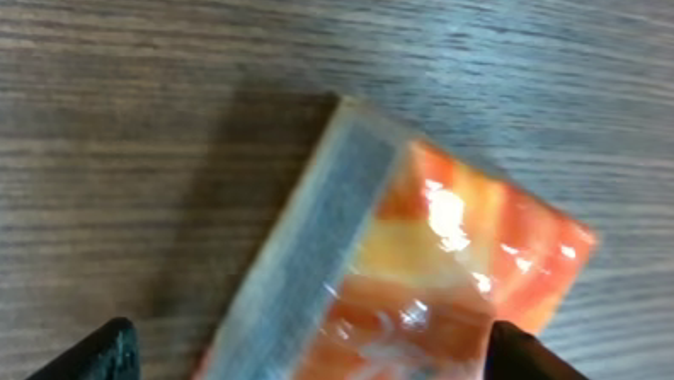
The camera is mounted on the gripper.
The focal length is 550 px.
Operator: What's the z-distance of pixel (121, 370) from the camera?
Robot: 8.8 cm
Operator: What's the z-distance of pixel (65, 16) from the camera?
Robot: 8.2 cm
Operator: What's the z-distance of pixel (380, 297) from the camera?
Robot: 9.1 cm
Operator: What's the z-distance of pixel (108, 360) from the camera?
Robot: 8.2 cm
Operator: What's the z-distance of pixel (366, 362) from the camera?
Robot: 9.5 cm
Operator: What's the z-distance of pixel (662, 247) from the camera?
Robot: 16.2 cm
